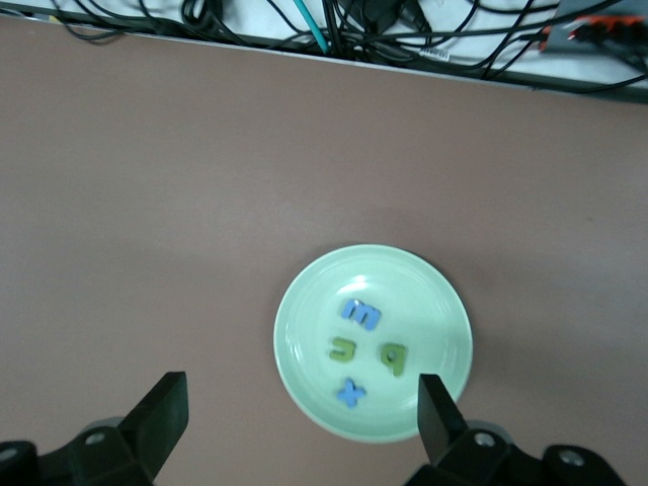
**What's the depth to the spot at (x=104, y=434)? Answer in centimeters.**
10.6 centimeters.

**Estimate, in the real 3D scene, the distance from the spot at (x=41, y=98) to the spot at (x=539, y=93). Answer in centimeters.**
58.9 centimeters.

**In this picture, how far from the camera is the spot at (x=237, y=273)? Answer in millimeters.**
447 millimeters.

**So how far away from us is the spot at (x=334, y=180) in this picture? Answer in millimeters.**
429 millimeters.

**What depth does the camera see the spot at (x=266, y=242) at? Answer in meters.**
0.442 meters.

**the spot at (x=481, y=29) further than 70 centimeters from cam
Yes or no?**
No.

